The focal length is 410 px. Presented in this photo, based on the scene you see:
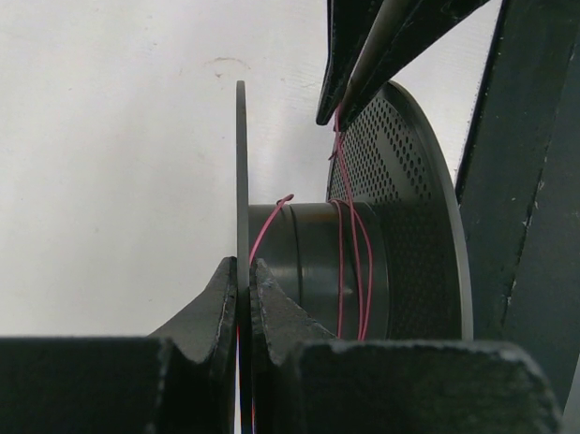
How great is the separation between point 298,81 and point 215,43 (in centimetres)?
8.6

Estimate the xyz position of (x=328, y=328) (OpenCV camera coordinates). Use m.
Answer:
(0.015, 0.045, 0.165)

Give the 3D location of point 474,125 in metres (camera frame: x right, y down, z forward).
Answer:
(0.163, -0.081, 0.377)

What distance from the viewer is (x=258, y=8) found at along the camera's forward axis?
0.375 metres

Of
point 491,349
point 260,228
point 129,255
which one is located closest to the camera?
point 491,349

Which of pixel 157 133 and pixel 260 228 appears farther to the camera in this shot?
pixel 157 133

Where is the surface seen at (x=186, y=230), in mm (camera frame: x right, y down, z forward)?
(-95, 12, 365)

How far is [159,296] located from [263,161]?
15.5 cm

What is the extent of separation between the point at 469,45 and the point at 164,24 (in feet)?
0.919

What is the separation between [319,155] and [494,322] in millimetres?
210

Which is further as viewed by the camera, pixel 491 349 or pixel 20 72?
pixel 20 72

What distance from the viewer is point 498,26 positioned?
0.380 meters

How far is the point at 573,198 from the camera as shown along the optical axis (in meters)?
0.373

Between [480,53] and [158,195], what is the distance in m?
0.317

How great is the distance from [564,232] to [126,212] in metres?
0.388

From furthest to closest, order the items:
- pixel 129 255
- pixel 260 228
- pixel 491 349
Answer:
pixel 129 255 → pixel 260 228 → pixel 491 349

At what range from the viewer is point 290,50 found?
1.227 feet

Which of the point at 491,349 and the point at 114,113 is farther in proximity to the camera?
the point at 114,113

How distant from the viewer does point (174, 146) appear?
1.206ft

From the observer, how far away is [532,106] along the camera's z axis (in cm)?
37.7

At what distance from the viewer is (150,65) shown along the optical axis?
0.371 metres

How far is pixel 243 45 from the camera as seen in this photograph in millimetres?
373

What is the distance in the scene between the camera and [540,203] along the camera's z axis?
372mm
